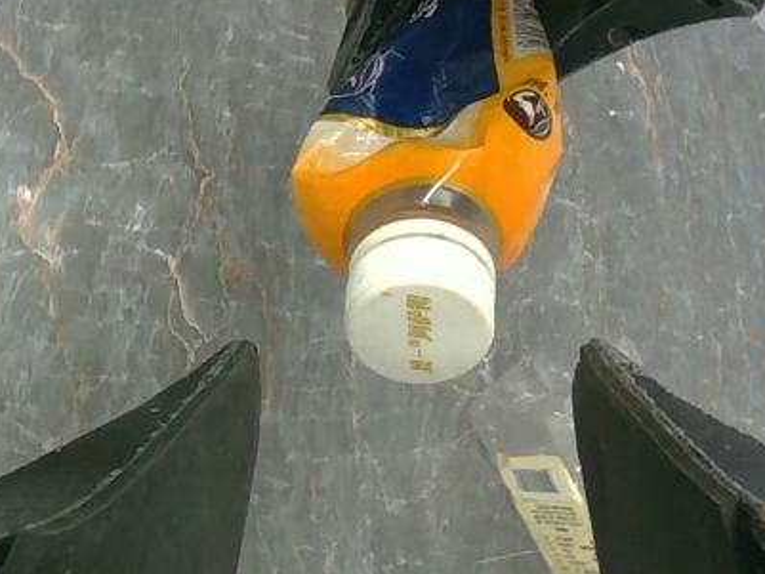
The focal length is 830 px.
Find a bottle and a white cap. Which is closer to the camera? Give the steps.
Bottle: pixel (432, 147), depth ≈ 18.0 cm
White cap: pixel (420, 287), depth ≈ 15.4 cm
Compare the depths: 15.4 < 18.0
Closer to the camera: white cap
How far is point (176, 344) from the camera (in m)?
0.356
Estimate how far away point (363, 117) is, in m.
0.197
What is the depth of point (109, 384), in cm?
33.4
